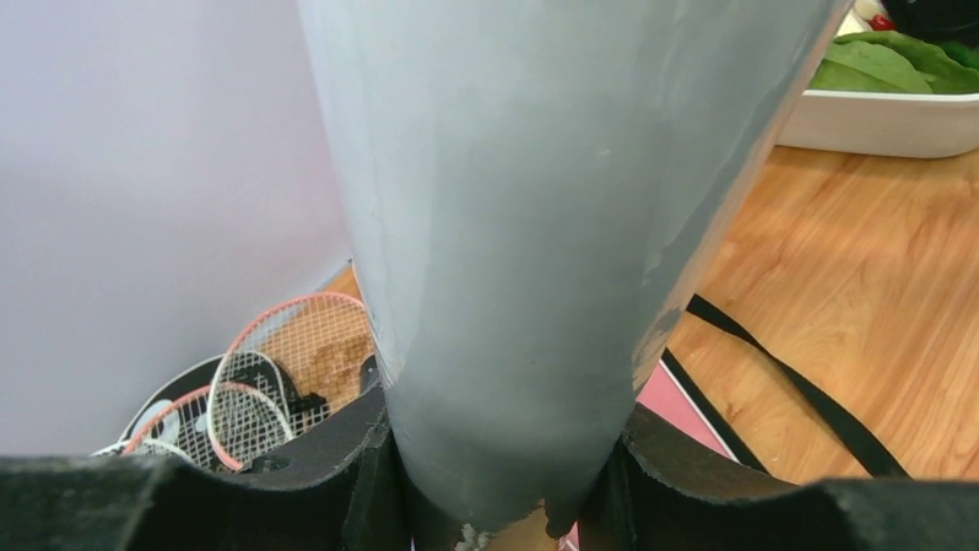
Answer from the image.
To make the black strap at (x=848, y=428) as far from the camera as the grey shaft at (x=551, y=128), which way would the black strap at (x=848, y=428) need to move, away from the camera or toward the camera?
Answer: toward the camera
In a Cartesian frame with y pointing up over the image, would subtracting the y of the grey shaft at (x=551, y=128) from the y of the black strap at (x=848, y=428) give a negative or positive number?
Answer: negative
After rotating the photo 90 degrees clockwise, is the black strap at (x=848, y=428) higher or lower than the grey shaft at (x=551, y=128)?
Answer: lower
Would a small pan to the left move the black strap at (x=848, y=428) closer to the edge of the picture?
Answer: yes
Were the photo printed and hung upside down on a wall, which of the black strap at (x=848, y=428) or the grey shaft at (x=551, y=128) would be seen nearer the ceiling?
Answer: the black strap
